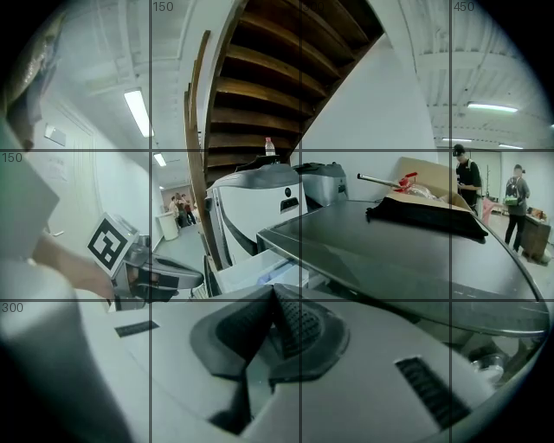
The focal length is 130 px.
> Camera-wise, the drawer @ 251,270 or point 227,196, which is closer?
drawer @ 251,270
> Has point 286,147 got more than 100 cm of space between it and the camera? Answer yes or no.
yes
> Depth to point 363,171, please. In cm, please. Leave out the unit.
123
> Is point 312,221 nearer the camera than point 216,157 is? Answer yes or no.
yes
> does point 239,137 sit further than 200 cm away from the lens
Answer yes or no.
no
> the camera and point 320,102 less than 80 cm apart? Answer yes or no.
no
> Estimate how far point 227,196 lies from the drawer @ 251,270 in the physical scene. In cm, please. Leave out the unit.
50
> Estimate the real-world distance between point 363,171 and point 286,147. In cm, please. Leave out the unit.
105
